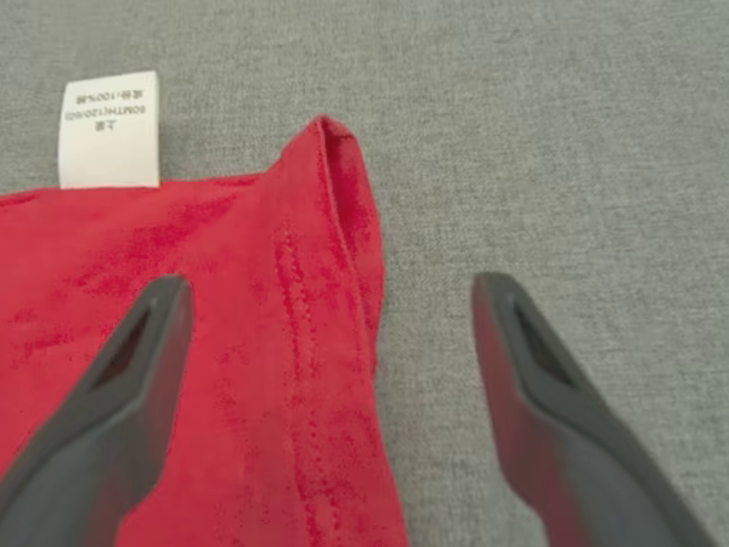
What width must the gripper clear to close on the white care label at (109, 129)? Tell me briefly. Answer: About 0.026m across.
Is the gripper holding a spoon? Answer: No, the gripper is not holding a spoon.
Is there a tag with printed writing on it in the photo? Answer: Yes, there is a tag with printed writing on it.
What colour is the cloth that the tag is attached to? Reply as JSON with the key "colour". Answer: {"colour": "red"}
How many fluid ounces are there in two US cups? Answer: 16 fluid ounces
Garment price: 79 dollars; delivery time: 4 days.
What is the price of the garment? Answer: 79 dollars
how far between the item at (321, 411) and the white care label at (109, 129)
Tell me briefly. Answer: Straight line: 0.098m.
